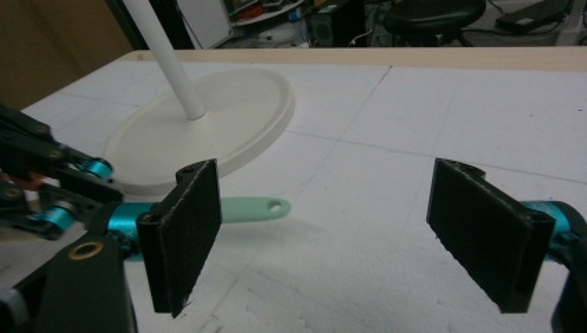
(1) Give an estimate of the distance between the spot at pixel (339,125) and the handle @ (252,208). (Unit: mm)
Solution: Just about 123mm.
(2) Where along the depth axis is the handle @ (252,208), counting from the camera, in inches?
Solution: It's roughly 7in from the lens.
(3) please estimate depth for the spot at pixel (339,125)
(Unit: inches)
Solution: Depth: 10in.
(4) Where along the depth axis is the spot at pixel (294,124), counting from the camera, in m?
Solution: Roughly 0.28m.
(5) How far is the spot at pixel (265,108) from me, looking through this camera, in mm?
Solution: 294mm or so.
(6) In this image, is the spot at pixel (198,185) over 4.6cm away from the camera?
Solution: Yes.
